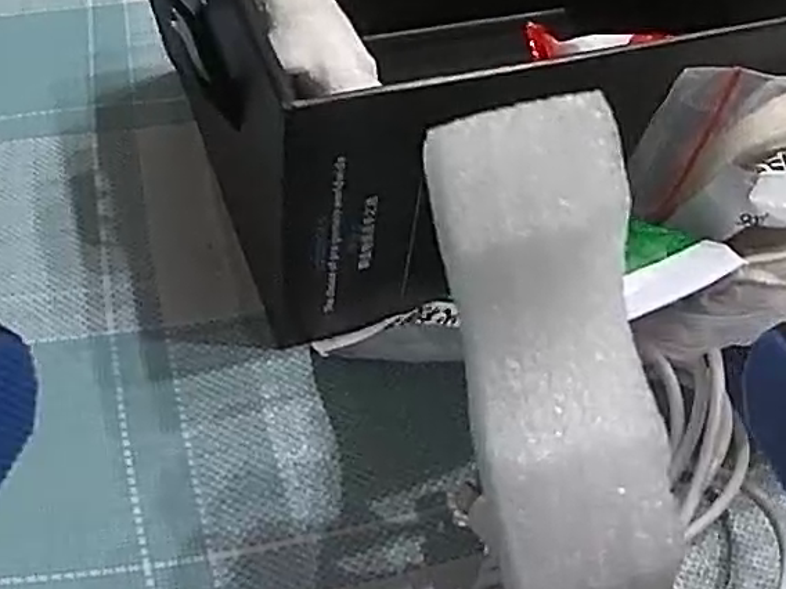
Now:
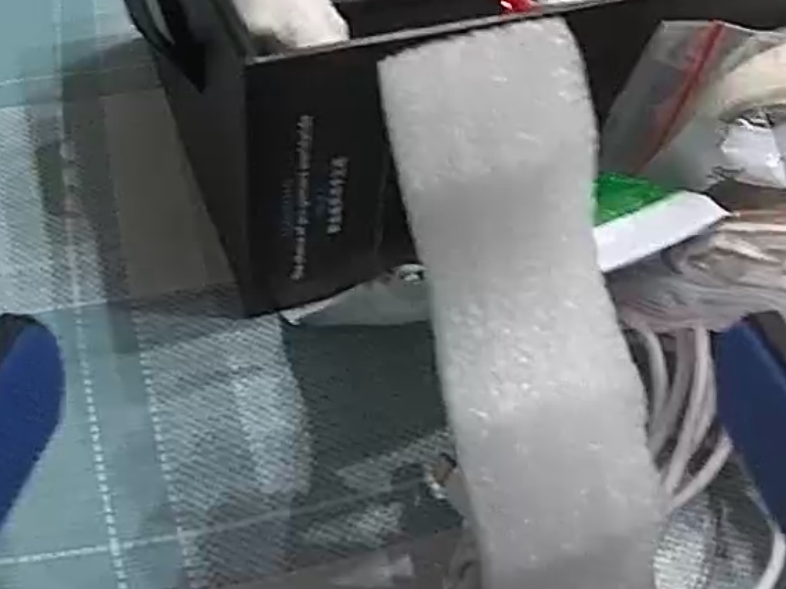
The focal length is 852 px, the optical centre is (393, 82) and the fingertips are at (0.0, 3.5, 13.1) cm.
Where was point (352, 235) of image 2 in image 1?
[381, 270]
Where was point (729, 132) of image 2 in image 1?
[754, 179]
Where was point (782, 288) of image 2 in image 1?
out of view
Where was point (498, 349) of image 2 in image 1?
[534, 401]
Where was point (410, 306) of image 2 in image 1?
[439, 347]
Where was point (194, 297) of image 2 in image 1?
[226, 327]
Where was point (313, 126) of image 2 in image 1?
[347, 166]
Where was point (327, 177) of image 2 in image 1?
[359, 215]
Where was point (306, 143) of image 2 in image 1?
[340, 182]
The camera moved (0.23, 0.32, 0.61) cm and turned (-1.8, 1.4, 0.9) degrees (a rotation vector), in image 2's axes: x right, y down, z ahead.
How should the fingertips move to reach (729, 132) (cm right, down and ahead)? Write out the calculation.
Same point in image 1: (754, 179)
Lens distortion: too large to triangulate
Estimated depth: about 16.9 cm
Right of the camera: about 7.1 cm
Down from the camera: about 1.0 cm
Offset = (right, down, depth) - fingertips = (7.1, 1.0, 16.9) - (0.0, 3.5, 13.1) = (7.1, -2.5, 3.8) cm
Would the fingertips close on that exact spot? no
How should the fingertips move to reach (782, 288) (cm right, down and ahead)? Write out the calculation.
Same point in image 1: out of view, so can't triangulate
Estimated depth: about 14.7 cm
Right of the camera: about 7.4 cm
Down from the camera: about 3.9 cm
Offset = (right, down, depth) - fingertips = (7.4, 3.9, 14.7) - (0.0, 3.5, 13.1) = (7.4, 0.4, 1.6) cm
Would the fingertips close on that exact spot? no
